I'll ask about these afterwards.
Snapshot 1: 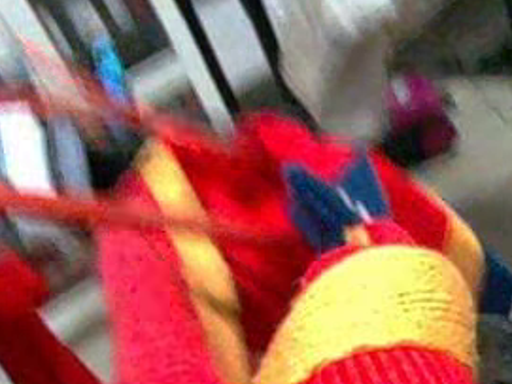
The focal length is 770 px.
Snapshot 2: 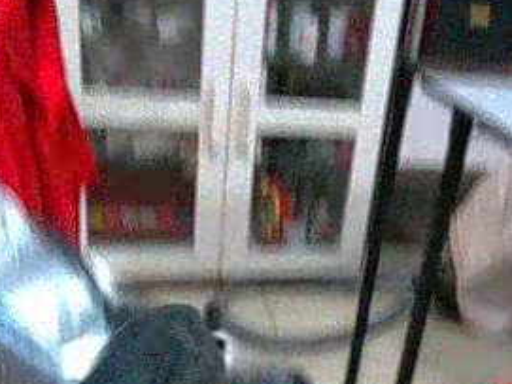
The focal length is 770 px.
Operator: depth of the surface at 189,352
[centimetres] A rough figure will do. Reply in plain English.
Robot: Along the camera's viewing axis, the surface at 189,352 is 9 centimetres out.
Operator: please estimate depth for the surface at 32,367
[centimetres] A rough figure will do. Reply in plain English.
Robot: Along the camera's viewing axis, the surface at 32,367 is 29 centimetres out.
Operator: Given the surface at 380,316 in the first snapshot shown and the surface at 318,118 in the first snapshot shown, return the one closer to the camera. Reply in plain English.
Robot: The nearer to the camera, of the surface at 380,316 in the first snapshot shown and the surface at 318,118 in the first snapshot shown, is the surface at 380,316 in the first snapshot shown.
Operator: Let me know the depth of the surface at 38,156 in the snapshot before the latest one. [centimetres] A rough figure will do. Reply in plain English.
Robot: The surface at 38,156 in the snapshot before the latest one has a depth from the camera of 32 centimetres.
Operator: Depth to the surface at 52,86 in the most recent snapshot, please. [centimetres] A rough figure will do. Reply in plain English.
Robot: The z-distance from the camera to the surface at 52,86 in the most recent snapshot is 93 centimetres.
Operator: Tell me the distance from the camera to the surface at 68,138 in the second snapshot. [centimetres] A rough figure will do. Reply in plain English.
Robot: The camera sees the surface at 68,138 in the second snapshot at a depth of 98 centimetres.
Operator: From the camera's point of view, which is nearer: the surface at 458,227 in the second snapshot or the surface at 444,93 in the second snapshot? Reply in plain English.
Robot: Measured from the camera, the closer of the surface at 458,227 in the second snapshot and the surface at 444,93 in the second snapshot is the surface at 458,227 in the second snapshot.
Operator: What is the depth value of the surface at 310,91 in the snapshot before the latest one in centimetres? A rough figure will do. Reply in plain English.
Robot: In camera coordinates, the surface at 310,91 in the snapshot before the latest one has a depth of 100 centimetres.
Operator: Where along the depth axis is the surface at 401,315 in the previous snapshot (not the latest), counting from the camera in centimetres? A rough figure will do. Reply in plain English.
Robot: The estimated depth of the surface at 401,315 in the previous snapshot (not the latest) from the camera is 7 centimetres.
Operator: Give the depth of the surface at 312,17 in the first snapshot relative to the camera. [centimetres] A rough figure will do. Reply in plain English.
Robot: The z-distance from the camera to the surface at 312,17 in the first snapshot is 98 centimetres.
